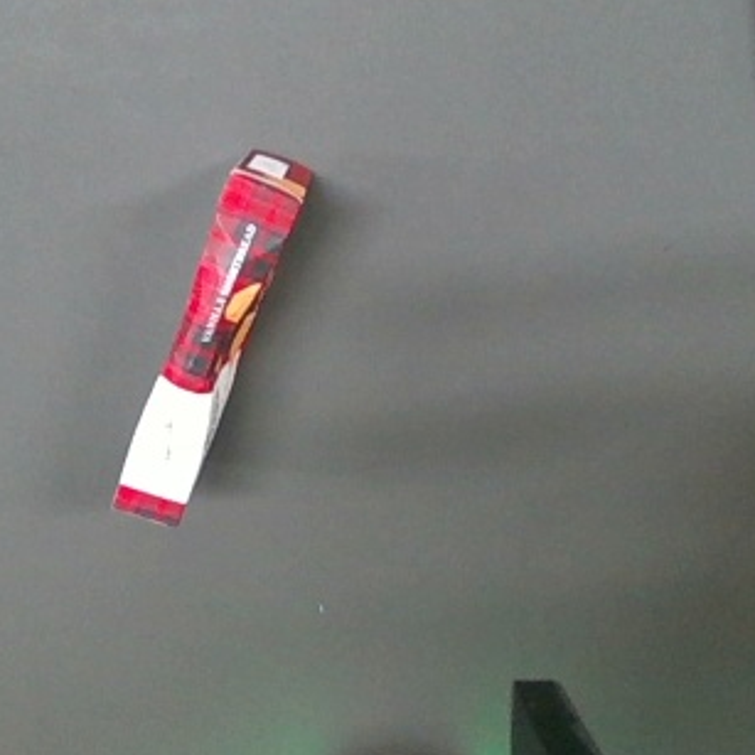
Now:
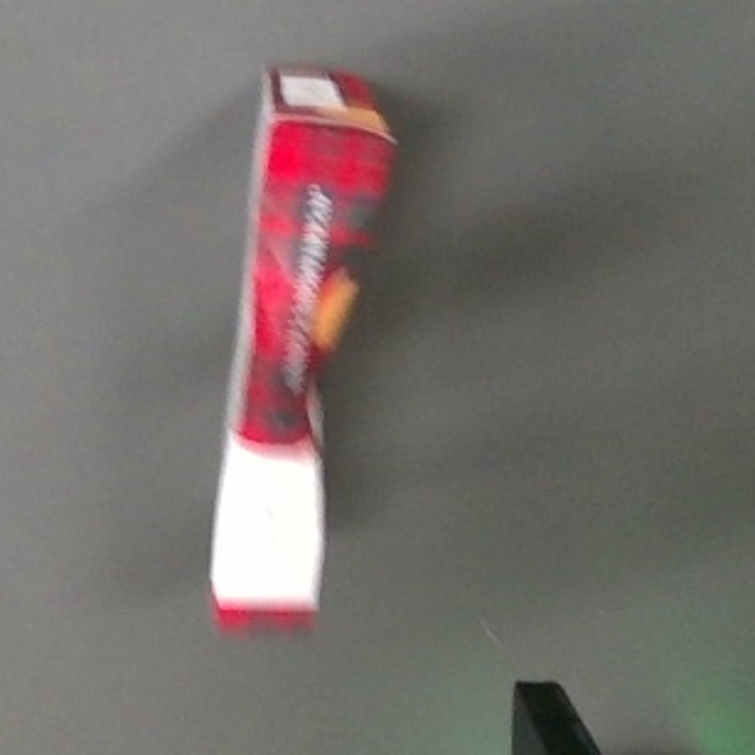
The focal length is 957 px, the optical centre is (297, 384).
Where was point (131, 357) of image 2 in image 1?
[109, 319]
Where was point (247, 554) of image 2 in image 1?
[147, 457]
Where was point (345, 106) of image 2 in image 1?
[284, 178]
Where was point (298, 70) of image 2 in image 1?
[269, 154]
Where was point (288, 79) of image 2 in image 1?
[259, 156]
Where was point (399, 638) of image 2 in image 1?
[250, 593]
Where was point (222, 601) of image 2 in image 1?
[121, 487]
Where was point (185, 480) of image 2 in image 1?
[123, 421]
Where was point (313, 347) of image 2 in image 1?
[222, 317]
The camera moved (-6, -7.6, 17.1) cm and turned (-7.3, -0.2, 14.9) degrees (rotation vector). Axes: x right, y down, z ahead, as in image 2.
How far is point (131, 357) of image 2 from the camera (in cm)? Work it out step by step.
In image 1: (109, 319)
Lens distortion: small
Corrected for the turn = (109, 319) rotated by (7.3, 0.2, -14.9) degrees = (83, 247)
Parallax in y = 247 - 357 = -110 px
Pixels from centre = 247 - 384 = -137 px
Depth = (focal length * move down - pixels from centre * move ahead) / parallax = (957 * (-7.6) - (-137) * 17.1) / (-110) = (-7273.2 - (-2342.7)) / (-110) = -4930.5 / (-110) = 44.8 cm
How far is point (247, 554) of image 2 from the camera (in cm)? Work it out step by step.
In image 1: (147, 457)
Lens distortion: small
Corrected for the turn = (147, 457) rotated by (7.3, 0.2, -14.9) degrees = (159, 372)
Parallax in y = 372 - 554 = -182 px
Pixels from centre = 372 - 384 = -12 px
Depth = (focal length * move down - pixels from centre * move ahead) / parallax = (957 * (-7.6) - (-12) * 17.1) / (-182) = (-7273.2 - (-205.2)) / (-182) = -7068 / (-182) = 38.8 cm
